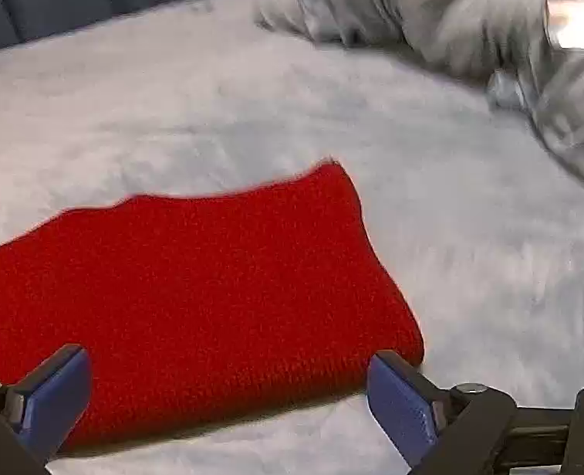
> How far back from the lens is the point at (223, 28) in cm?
122.6 centimetres
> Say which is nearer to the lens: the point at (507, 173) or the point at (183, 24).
the point at (507, 173)
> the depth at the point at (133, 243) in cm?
56.9 centimetres
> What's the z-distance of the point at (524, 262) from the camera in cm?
51.2 centimetres
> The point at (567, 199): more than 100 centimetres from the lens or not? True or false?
false
